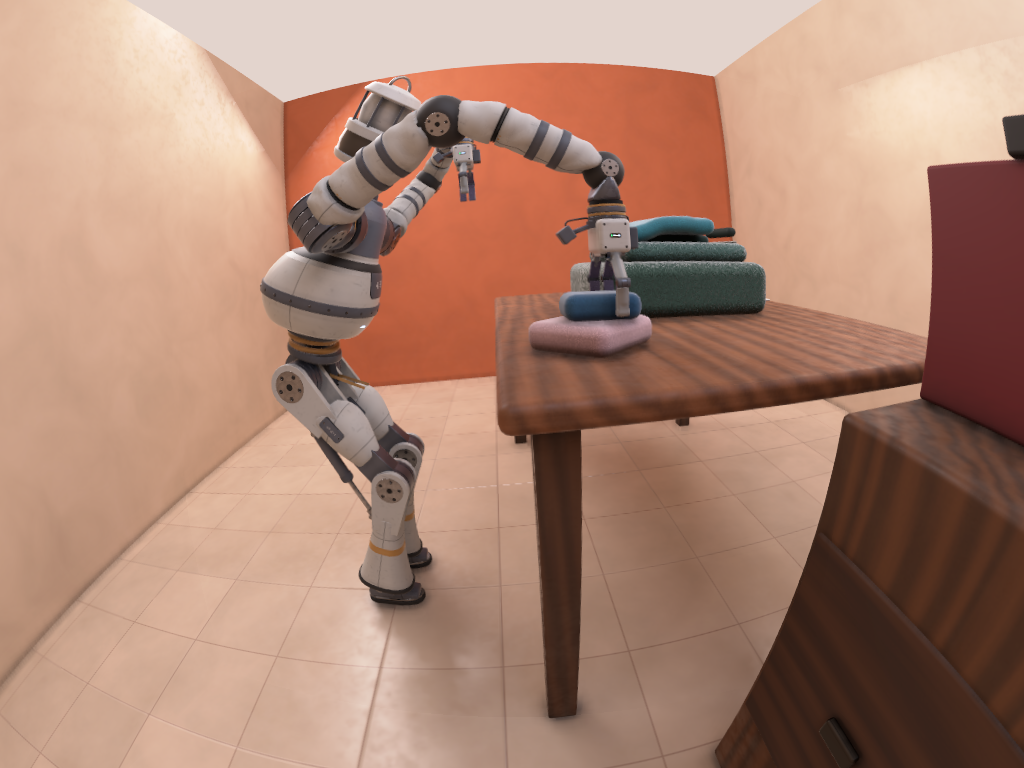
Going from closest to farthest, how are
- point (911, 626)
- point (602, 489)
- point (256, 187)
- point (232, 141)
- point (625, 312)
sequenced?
point (911, 626), point (625, 312), point (602, 489), point (232, 141), point (256, 187)

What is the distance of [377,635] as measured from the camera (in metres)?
0.94

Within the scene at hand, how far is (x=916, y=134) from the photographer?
43.04 inches

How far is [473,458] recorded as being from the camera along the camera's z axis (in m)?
1.97

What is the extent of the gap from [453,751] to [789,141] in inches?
134.86

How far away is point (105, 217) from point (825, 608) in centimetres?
244.2

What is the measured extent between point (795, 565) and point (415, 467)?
117.0 centimetres

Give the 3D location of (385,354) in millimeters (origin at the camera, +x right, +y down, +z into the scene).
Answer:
(-1016, -237, 3301)

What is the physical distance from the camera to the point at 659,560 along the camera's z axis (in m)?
1.16

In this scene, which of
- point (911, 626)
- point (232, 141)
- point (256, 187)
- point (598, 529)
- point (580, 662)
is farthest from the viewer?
point (256, 187)

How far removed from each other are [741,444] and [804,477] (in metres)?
0.40

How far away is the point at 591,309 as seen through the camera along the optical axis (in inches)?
25.47

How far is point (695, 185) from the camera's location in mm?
3011

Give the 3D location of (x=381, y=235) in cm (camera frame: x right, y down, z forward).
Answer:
(-29.9, -34.1, 90.1)

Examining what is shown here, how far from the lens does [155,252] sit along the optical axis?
58.80 inches

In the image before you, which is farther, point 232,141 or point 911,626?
point 232,141

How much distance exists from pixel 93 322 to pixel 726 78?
14.489 feet

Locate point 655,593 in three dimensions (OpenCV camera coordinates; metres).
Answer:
(0.396, 0.578, 1.027)

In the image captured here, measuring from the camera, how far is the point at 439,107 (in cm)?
53.1

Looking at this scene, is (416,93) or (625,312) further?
(416,93)

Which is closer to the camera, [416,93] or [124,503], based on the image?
[124,503]

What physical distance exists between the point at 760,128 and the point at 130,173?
3899 mm

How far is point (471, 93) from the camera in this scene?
9.037 ft
